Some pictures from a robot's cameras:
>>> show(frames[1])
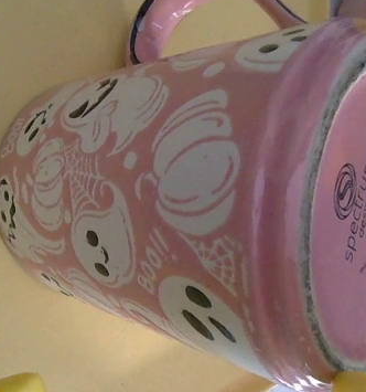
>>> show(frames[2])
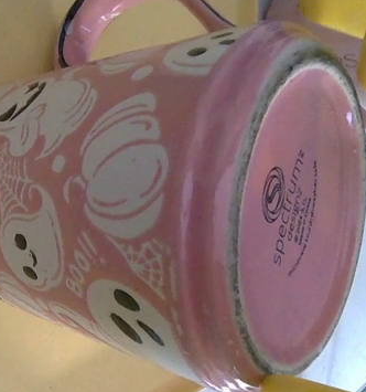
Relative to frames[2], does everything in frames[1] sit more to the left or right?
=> right
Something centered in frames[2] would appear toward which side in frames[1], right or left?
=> right
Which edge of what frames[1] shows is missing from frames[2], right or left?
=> left
